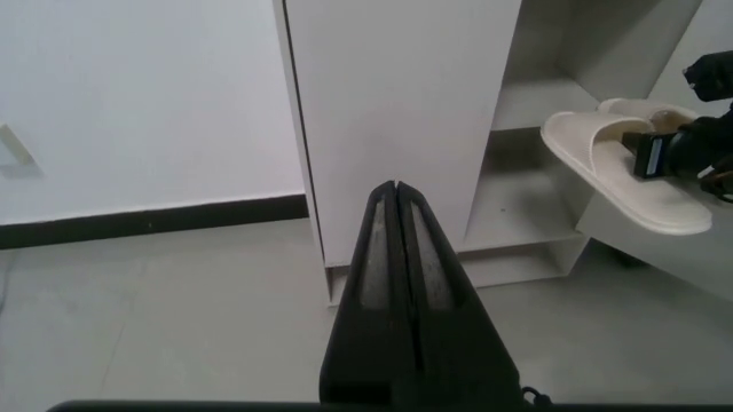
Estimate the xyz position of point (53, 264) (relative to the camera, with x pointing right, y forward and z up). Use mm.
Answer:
(-608, 726, -110)

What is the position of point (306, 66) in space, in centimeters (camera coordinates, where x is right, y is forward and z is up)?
(-5.6, 35.8, 13.6)

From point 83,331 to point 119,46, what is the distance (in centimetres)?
48.0

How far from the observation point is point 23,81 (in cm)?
56.1

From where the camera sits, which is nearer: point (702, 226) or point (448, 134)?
point (702, 226)

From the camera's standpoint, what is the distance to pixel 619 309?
2.181ft

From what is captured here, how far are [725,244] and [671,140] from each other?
0.951ft

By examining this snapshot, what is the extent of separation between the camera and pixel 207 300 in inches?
26.56

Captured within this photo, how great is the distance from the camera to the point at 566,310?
0.664m

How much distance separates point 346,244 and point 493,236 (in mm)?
253

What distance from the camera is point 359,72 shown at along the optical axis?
0.371m

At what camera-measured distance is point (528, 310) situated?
2.173ft

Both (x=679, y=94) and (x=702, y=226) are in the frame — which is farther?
(x=679, y=94)

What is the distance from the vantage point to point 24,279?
0.706 m

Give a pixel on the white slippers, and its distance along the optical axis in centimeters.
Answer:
(624,160), 34.2 centimeters

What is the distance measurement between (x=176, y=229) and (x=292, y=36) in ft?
1.836

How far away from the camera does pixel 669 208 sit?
11.82 inches
